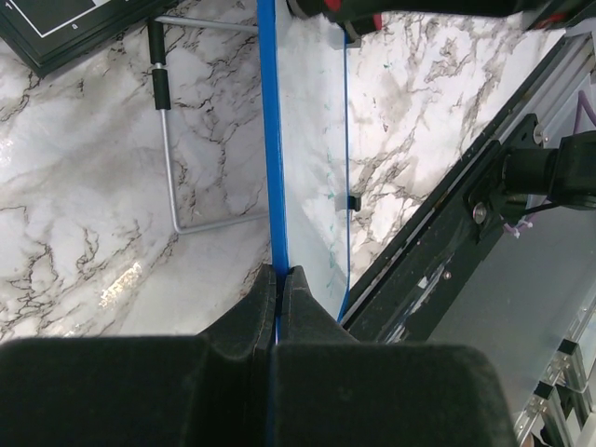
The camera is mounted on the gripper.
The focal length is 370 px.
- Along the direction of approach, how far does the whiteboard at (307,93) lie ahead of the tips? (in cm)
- Close to 7.7 cm.
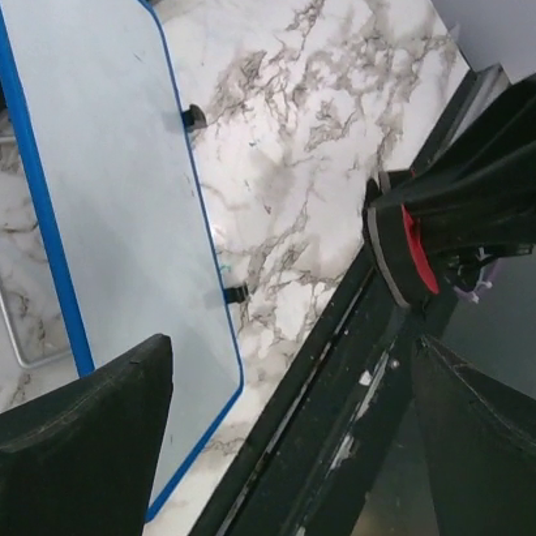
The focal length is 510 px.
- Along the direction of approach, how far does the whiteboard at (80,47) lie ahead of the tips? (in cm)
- Close to 16.7 cm.
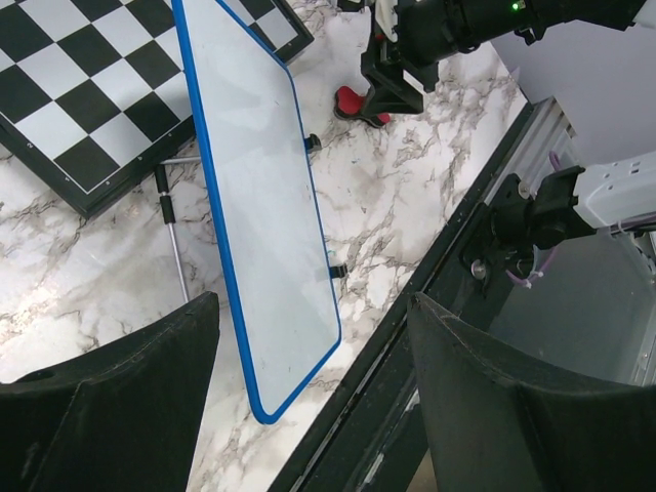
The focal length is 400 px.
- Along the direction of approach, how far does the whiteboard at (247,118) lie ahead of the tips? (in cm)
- Close to 19.0 cm.
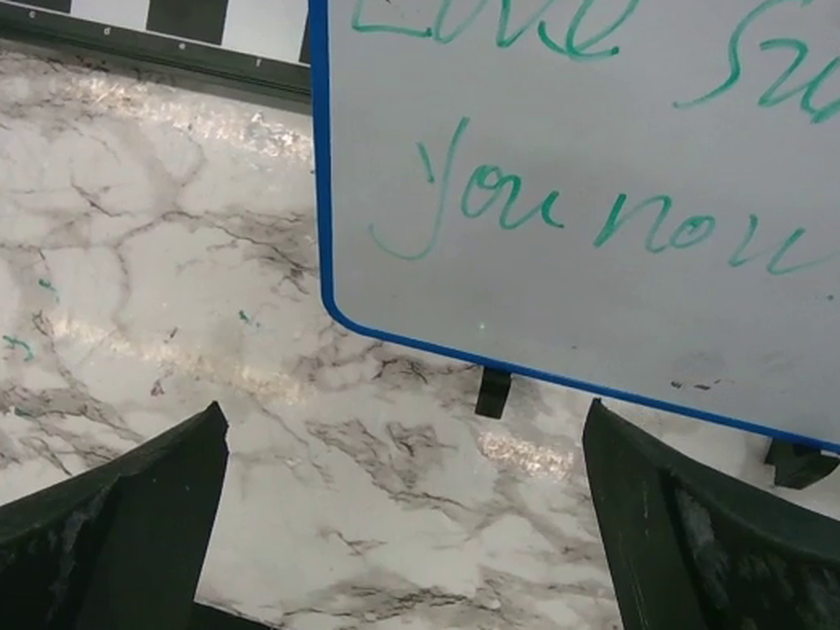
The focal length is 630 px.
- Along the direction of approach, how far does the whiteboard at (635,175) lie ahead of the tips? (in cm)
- Close to 8.2 cm.
